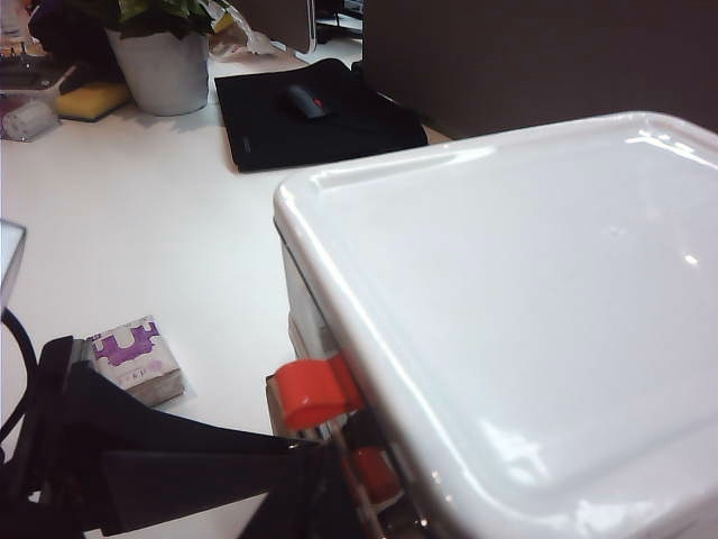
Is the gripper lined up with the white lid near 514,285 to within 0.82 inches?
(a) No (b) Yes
a
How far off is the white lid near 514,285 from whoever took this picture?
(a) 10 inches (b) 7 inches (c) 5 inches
c
